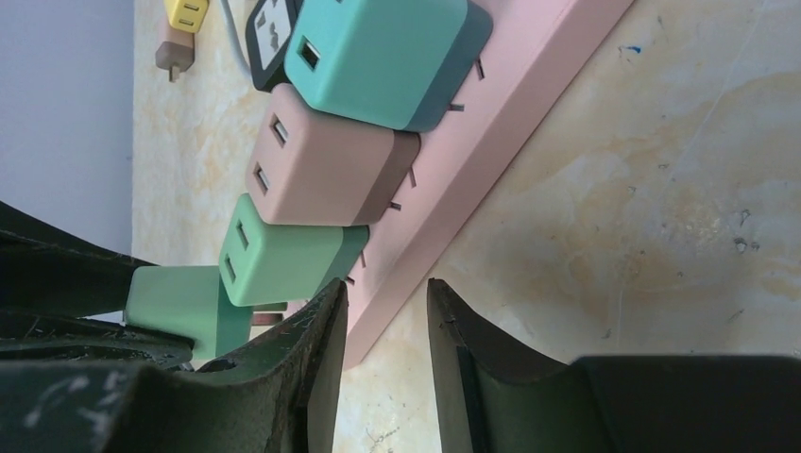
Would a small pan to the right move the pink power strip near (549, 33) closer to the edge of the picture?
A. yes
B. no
B
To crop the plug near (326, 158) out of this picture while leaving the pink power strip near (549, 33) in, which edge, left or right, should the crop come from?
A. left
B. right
A
